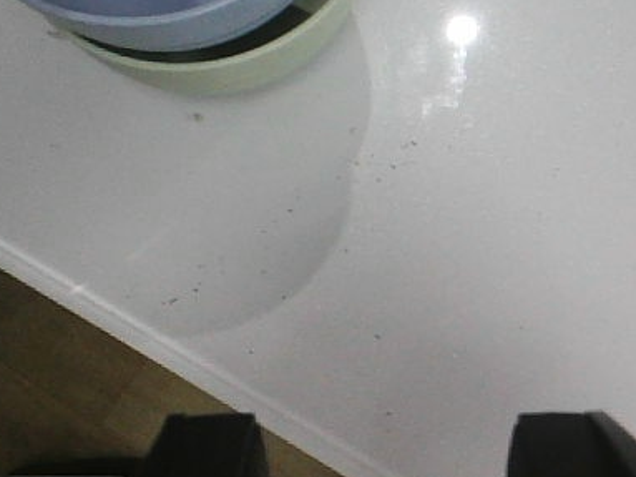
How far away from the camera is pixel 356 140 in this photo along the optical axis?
33.8 cm

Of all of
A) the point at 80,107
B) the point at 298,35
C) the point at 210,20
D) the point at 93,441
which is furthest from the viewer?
the point at 93,441

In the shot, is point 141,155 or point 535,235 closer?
point 535,235

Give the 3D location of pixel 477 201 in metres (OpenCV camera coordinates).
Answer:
(0.064, -0.015, 0.324)

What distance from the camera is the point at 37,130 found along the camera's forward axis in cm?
35.4

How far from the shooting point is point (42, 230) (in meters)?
0.339

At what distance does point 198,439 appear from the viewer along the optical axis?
103mm

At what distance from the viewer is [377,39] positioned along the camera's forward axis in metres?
0.353

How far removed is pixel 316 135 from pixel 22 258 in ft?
0.419

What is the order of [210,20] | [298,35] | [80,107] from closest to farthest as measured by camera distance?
[210,20] < [298,35] < [80,107]

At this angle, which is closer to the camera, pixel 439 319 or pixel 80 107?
pixel 439 319

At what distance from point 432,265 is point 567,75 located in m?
0.100

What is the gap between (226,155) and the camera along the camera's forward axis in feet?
1.121

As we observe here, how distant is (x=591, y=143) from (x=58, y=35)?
0.763 feet

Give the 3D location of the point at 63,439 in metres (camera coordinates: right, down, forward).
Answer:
(-0.314, 0.249, 1.035)

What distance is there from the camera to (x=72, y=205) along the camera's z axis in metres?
0.341

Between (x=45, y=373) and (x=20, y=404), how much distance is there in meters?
0.048

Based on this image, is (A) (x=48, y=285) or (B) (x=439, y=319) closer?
(B) (x=439, y=319)

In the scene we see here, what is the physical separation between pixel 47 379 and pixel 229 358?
2.691 feet

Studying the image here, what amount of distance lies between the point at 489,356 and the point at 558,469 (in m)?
0.211

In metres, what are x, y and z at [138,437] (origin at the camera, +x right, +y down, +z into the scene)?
(-0.221, 0.247, 1.025)

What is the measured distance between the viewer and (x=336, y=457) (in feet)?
0.982

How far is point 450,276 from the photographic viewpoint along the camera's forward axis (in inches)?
12.42
